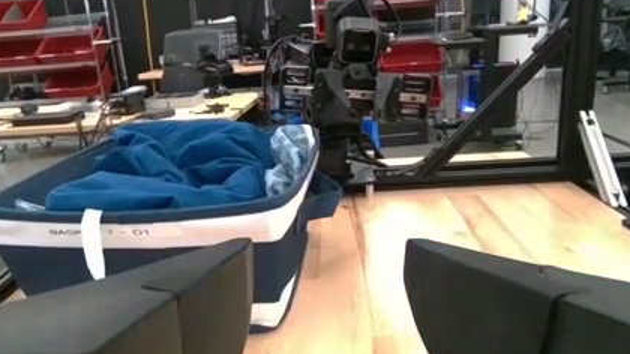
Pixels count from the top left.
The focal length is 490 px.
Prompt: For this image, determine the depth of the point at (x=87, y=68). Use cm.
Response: ~339.1 cm.

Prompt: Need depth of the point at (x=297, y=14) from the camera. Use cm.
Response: ~363.3 cm.

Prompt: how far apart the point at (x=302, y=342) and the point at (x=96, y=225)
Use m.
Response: ~0.194 m.

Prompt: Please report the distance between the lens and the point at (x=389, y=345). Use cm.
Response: ~40.1 cm.

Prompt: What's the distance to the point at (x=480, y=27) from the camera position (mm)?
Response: ~3501 mm.

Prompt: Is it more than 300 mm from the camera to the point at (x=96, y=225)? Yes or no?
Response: Yes.

